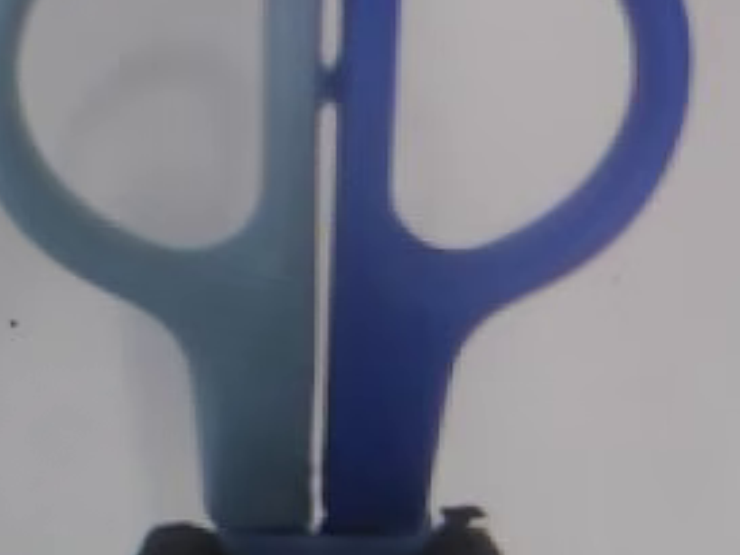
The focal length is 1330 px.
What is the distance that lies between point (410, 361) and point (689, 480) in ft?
0.392

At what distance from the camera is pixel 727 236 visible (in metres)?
0.200

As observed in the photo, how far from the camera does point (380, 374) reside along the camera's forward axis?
0.346 ft

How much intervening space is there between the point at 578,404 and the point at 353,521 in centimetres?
10.0

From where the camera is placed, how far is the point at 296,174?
0.102 meters

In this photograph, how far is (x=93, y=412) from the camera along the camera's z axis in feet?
0.626

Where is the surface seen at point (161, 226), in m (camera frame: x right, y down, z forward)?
(-0.029, -0.007, 0.184)

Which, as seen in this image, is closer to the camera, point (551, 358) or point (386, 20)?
point (386, 20)

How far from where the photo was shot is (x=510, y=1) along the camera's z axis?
0.601 feet

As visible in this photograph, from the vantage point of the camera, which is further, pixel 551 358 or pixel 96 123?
pixel 551 358

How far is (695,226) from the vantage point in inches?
7.83

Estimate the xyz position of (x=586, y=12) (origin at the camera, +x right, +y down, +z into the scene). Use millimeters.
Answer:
(30, -37, 186)

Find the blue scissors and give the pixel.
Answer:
(321, 188)

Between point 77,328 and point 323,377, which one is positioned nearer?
point 323,377

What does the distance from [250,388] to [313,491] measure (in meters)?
0.011

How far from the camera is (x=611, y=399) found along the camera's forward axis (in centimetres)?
20.6

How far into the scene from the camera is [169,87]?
17.8cm

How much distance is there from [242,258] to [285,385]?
1.1 cm
